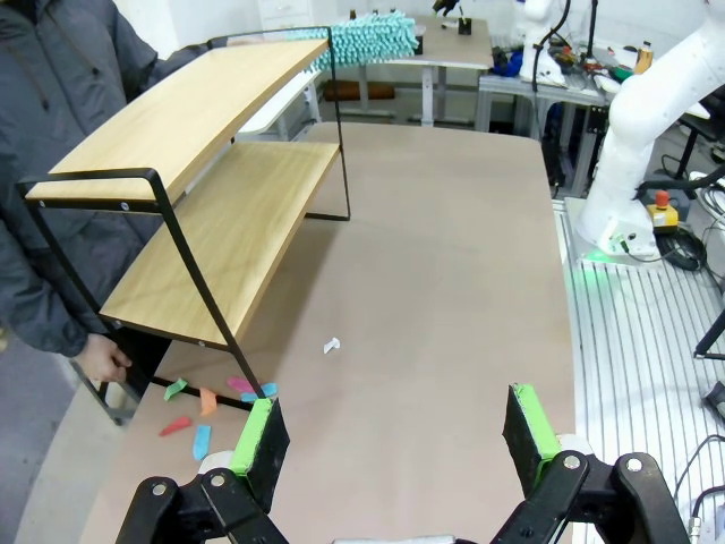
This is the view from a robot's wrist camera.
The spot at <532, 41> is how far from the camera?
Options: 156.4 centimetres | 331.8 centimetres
156.4 centimetres
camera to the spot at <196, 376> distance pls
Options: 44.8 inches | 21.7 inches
21.7 inches
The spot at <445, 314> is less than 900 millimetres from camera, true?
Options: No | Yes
Yes
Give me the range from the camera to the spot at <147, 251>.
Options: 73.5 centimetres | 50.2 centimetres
50.2 centimetres
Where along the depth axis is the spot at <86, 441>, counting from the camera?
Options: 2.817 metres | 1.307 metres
1.307 metres
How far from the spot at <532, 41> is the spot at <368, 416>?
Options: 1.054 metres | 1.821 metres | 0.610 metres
1.821 metres
